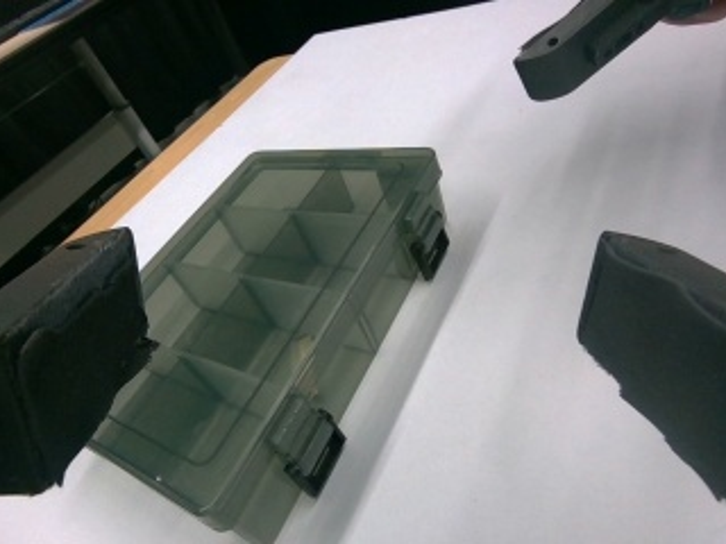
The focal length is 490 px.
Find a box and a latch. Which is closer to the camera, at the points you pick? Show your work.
Box: pixel (200, 425), depth ~ 23.4 cm
Latch: pixel (307, 438), depth ~ 18.1 cm
Comparison: 18.1 < 23.4
Answer: latch
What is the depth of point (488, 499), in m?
0.172
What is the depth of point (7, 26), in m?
1.241
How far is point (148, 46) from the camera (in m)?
1.840
